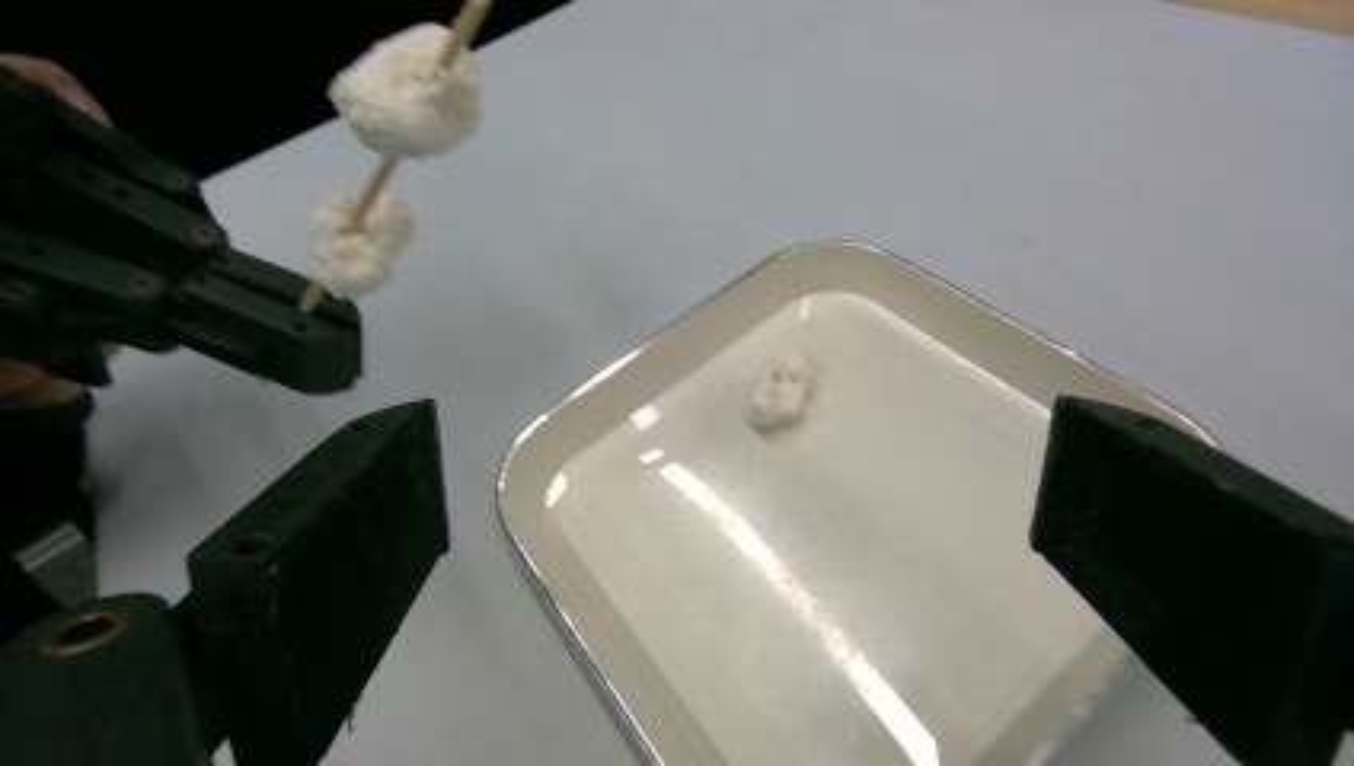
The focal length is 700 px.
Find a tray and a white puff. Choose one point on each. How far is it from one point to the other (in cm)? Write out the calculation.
Tray: pixel (768, 493), depth ≈ 20.0 cm
White puff: pixel (407, 103), depth ≈ 12.6 cm
Offset across the image ≈ 11.2 cm
Depth offset = 20.0 - 12.6 = 7.4 cm
Total distance = sqrt(offset across the image^2 + depth offset^2) = sqrt(11.2^2 + 7.4^2) = 13.4 cm
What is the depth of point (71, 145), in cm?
17.8
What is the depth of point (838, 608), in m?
0.17
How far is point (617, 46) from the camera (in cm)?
42.9
